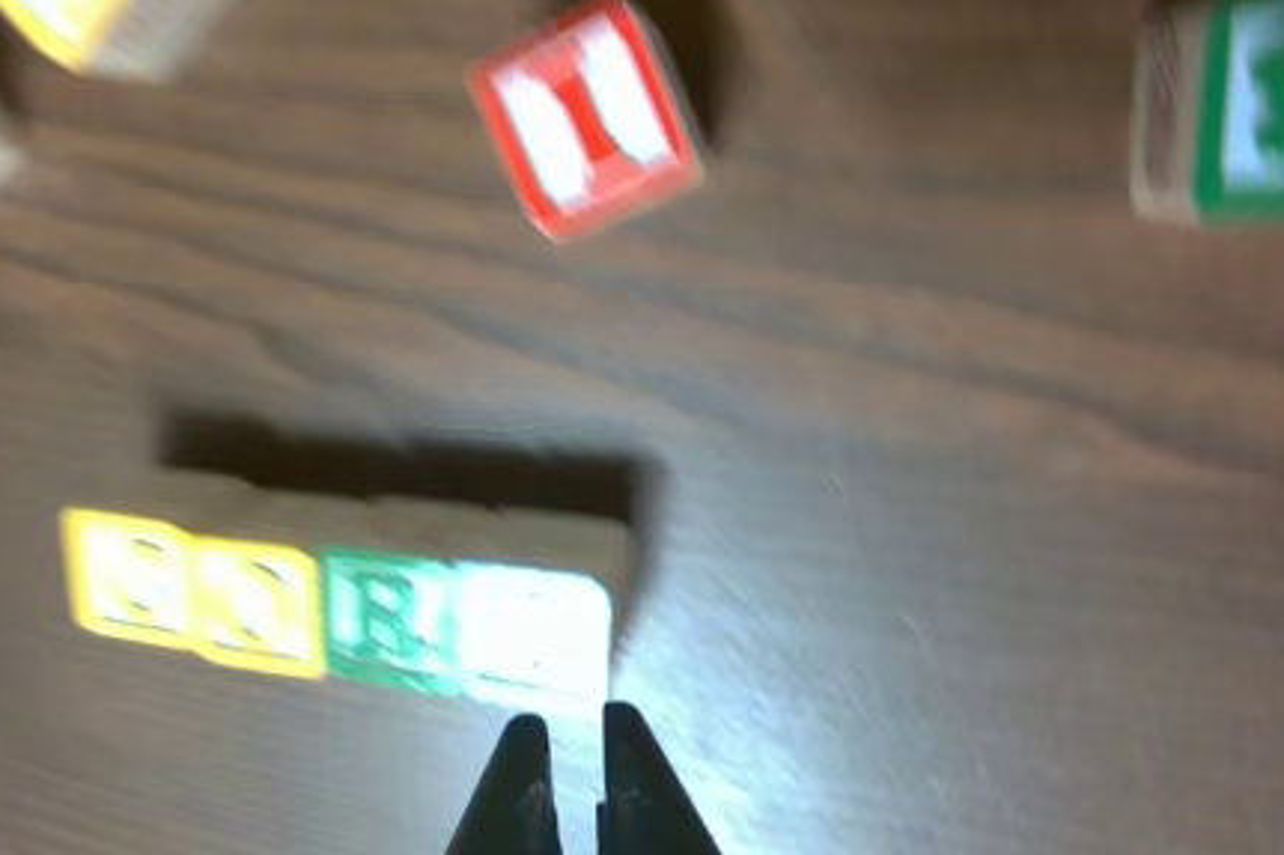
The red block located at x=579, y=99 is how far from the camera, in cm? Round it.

~16 centimeters.

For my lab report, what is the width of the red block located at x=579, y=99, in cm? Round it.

~3 centimeters.

